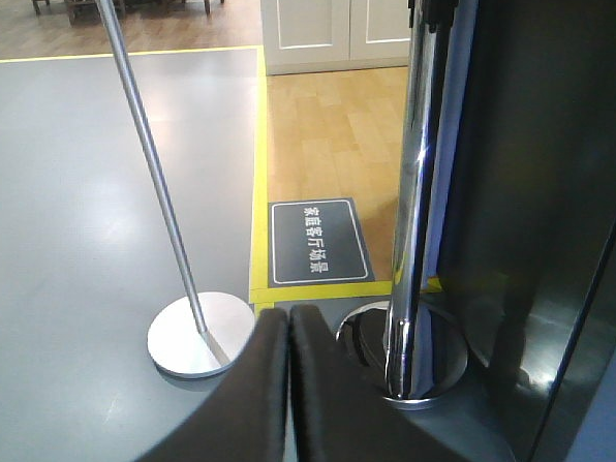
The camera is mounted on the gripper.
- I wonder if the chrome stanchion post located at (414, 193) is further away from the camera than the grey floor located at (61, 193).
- Nope
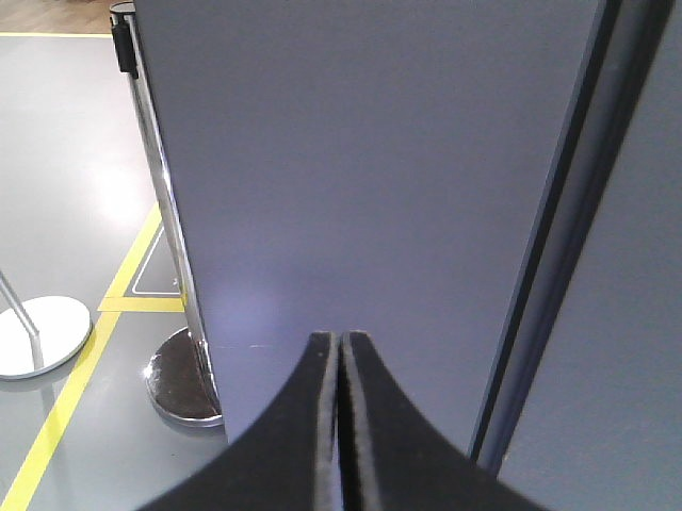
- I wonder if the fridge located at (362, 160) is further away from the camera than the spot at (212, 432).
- Nope
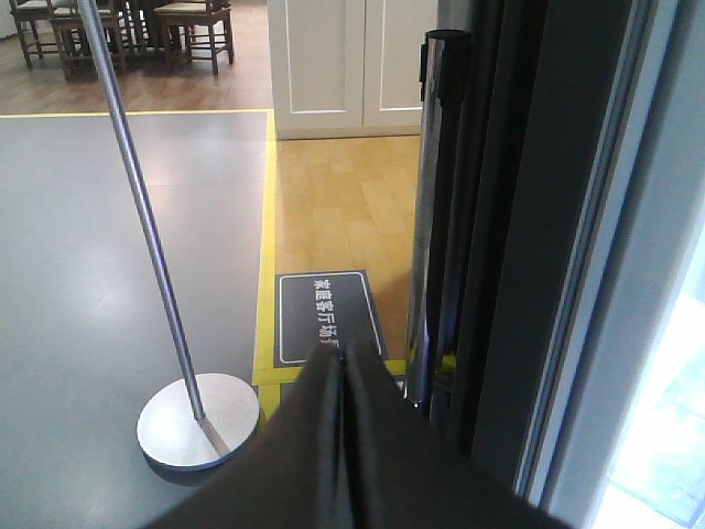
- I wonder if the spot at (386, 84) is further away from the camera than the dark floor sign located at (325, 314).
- Yep
